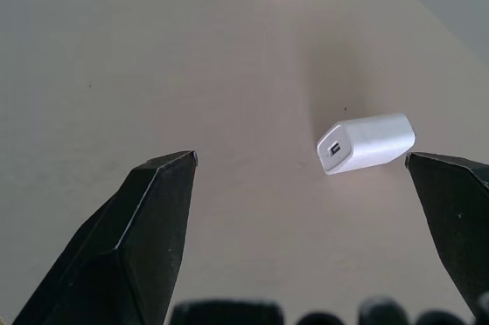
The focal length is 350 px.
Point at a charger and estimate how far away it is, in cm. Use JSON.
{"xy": [364, 141], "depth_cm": 19.6}
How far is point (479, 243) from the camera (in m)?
0.071
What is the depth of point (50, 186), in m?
0.168
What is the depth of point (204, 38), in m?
0.247
